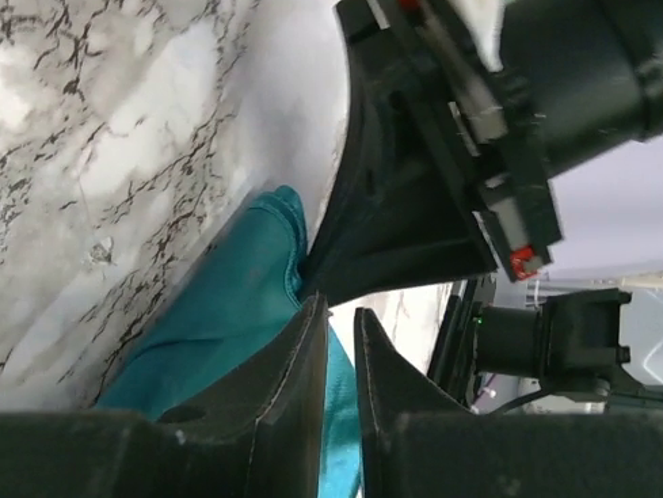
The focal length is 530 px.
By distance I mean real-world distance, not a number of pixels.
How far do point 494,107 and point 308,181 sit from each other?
0.129 m

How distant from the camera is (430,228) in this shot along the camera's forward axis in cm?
18.8

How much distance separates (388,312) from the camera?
330 mm

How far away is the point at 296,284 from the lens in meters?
0.212

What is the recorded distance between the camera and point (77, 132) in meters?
0.139

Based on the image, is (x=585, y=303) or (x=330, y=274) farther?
(x=585, y=303)

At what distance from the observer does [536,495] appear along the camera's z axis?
3.0 centimetres

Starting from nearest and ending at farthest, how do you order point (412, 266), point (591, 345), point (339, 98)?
1. point (412, 266)
2. point (339, 98)
3. point (591, 345)

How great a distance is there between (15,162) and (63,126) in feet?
0.051

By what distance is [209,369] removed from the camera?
0.169 meters

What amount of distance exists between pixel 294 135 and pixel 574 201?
590 mm

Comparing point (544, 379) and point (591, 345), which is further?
point (544, 379)

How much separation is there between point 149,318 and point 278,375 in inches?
3.24

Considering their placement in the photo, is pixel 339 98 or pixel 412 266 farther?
pixel 339 98

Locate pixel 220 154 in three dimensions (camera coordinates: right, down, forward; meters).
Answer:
(-0.038, -0.033, 0.187)

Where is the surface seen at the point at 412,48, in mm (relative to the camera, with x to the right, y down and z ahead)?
(20, -49, 129)

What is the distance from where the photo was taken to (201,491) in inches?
1.98

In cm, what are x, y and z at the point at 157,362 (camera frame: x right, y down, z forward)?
(-5.0, 3.3, 15.5)

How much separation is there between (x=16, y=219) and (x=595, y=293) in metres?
0.411

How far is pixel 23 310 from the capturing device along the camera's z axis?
128 millimetres

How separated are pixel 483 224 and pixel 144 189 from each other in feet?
0.342

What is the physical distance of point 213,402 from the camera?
0.081m

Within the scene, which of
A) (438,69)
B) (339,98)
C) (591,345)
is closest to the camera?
(438,69)
